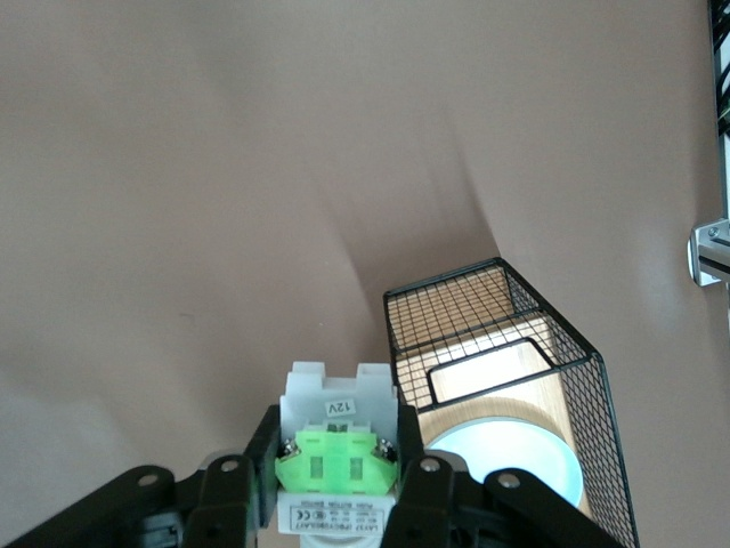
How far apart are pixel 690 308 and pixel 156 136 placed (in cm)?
70.8

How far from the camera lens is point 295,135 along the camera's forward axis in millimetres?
507

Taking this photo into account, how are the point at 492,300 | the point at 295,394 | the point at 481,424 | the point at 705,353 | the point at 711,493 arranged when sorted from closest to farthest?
1. the point at 295,394
2. the point at 481,424
3. the point at 492,300
4. the point at 705,353
5. the point at 711,493

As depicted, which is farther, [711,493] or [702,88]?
[711,493]

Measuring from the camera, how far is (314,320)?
1.908 feet

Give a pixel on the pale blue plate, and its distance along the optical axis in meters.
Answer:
(502,451), 0.445 meters

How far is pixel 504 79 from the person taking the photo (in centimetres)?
49.1

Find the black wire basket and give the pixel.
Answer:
(502, 332)

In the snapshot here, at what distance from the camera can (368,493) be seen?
13.4 centimetres

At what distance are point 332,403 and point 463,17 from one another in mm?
474

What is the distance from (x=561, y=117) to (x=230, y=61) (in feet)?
1.237

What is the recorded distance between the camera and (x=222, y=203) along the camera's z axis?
53.1 centimetres

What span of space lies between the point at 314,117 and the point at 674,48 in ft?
1.329

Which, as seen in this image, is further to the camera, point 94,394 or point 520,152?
point 94,394

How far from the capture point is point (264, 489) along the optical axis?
0.125 metres

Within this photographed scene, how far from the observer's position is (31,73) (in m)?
0.483

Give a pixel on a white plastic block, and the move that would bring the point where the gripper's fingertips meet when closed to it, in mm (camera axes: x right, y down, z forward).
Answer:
[337, 400], offset (0, -24, -25)

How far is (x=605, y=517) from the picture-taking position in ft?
1.518

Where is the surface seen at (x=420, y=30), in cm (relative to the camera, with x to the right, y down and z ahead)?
(5.6, -26.8, 47.4)

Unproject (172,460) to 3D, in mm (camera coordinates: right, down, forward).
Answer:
(-291, 270, 652)
